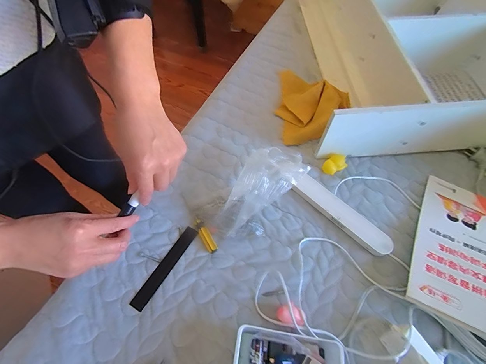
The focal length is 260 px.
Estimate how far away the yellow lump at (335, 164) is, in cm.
55.9
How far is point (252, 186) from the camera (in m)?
0.431
